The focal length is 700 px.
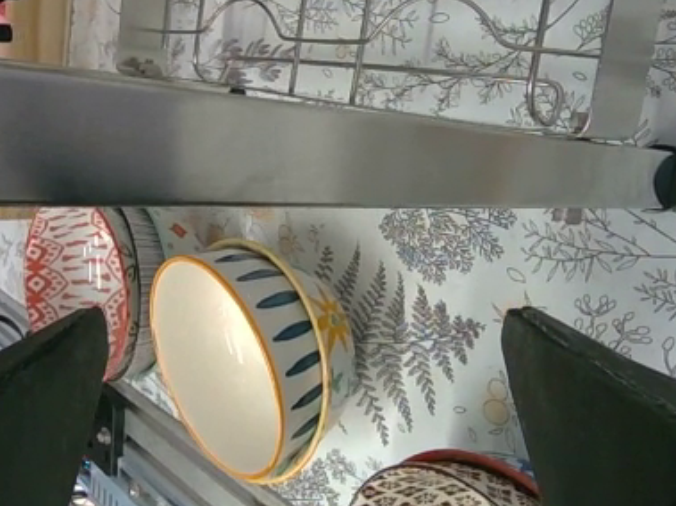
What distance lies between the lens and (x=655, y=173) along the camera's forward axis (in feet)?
0.764

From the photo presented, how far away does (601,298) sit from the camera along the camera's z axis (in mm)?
271

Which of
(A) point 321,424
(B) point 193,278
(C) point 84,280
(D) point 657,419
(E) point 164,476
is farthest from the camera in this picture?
(E) point 164,476

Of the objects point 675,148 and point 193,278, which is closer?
point 675,148

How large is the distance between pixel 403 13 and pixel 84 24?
363 mm

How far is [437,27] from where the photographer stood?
0.316m

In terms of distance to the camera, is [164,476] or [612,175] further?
[164,476]

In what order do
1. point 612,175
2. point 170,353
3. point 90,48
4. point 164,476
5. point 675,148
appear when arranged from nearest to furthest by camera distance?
point 612,175 < point 675,148 < point 170,353 < point 164,476 < point 90,48

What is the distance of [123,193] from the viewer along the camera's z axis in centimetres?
10.7

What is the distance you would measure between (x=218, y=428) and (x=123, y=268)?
0.326 ft

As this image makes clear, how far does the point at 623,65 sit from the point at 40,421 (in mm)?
170

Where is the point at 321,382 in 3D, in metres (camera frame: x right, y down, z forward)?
(-0.007, 0.057, 0.313)

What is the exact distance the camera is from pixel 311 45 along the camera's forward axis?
1.241 feet

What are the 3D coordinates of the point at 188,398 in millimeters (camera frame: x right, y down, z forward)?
(-81, 78, 376)

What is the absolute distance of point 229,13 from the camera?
430 mm

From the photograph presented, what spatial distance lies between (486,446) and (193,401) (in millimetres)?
155

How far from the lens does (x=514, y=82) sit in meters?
0.291

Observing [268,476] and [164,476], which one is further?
[164,476]

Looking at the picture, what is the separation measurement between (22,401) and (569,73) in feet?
0.783

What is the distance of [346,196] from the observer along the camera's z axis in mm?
139

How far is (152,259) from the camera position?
38.9 centimetres

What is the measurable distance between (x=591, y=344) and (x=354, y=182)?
0.177 feet

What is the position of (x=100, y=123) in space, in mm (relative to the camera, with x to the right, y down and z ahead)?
(-35, -19, 101)
